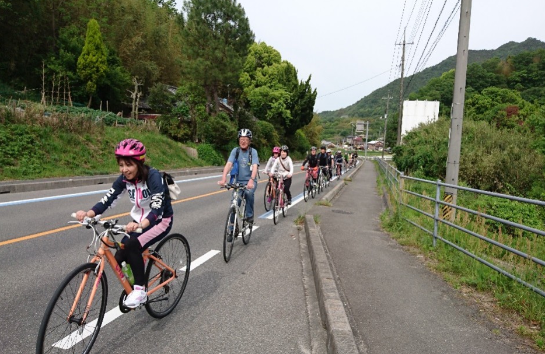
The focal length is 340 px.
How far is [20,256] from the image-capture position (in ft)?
16.5

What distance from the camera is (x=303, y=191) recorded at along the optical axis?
48.9ft

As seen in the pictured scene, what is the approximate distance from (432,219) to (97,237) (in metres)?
7.63

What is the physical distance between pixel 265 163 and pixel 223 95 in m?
11.4

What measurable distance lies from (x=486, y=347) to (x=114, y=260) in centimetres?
338

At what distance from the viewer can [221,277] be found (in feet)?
15.9

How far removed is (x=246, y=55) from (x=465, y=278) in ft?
148

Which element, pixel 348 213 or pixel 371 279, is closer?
pixel 371 279

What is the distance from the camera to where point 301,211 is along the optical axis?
1070 centimetres

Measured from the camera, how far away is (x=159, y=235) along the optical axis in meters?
3.37

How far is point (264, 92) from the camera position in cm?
4843

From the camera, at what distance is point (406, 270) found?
5.30 meters

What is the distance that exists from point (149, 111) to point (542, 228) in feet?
135

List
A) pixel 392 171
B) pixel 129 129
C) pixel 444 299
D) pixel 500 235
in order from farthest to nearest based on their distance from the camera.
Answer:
1. pixel 129 129
2. pixel 392 171
3. pixel 500 235
4. pixel 444 299

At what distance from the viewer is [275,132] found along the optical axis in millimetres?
47652

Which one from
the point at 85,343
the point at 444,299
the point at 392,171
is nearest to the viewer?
the point at 85,343

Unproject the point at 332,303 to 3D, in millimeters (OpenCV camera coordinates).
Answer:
(656, 1372, 3745)

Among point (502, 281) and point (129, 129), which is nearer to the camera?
point (502, 281)

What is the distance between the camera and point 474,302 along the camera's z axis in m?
4.06

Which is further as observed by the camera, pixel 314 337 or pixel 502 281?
pixel 502 281

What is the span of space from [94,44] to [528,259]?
3612 cm

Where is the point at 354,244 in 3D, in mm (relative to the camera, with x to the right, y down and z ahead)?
(1604, 1321, 6731)

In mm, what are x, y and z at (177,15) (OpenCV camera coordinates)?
(-11898, -20306, 43297)
